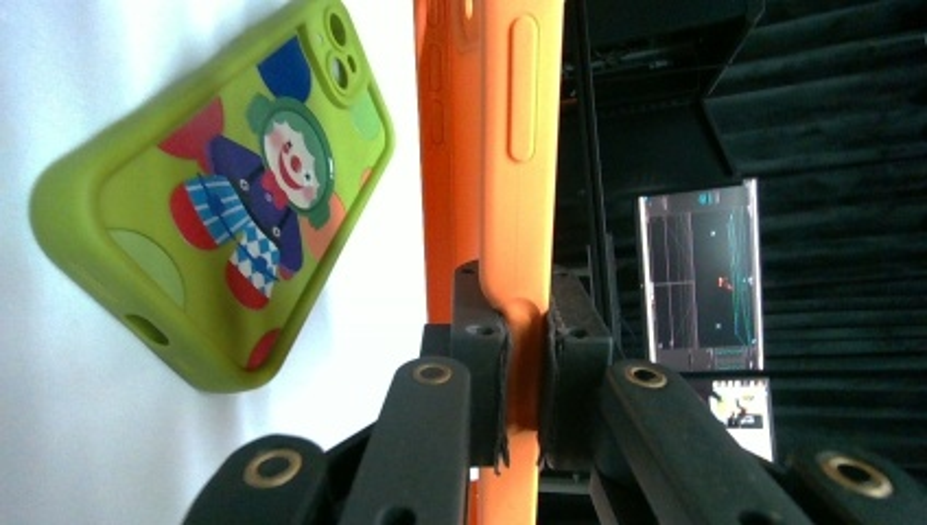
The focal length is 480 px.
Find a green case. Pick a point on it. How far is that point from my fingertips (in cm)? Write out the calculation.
Where the fingertips would meet: pixel (501, 290), depth ≈ 11.2 cm
Green case: pixel (197, 211), depth ≈ 12.3 cm
Ahead = object depth − fingertip depth = 12.3 − 11.2 = 1.1 cm
Right of the fingertips ≈ -7.8 cm
Down from the fingertips ≈ -2.0 cm
Total distance = √(ahead² + right² + down²) = √(1.1² + (-7.8)² + (-2.0)²) = 8.1 cm
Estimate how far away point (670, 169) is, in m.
1.363
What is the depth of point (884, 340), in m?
1.637
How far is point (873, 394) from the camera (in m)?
1.684
